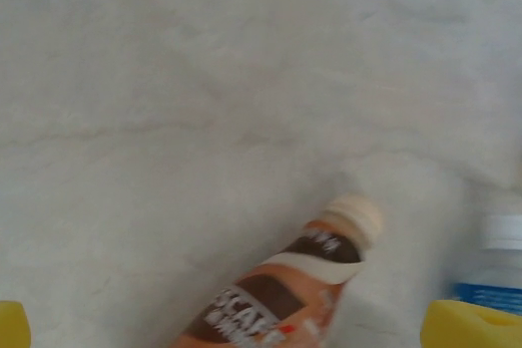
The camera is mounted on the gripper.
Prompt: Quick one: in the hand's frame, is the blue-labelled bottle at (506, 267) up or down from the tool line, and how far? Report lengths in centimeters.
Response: down 7.2cm

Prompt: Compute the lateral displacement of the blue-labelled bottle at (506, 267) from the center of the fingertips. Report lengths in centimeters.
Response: right 16.0cm

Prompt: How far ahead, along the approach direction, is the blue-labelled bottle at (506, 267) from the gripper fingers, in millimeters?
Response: 106mm

